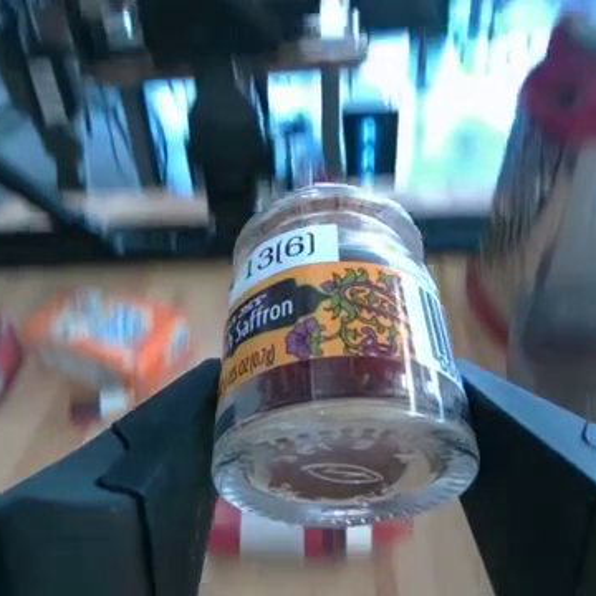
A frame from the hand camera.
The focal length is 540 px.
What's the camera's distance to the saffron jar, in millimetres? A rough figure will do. Looks like 75 mm.
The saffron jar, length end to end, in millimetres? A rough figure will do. Probably 60 mm.
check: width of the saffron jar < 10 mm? nope
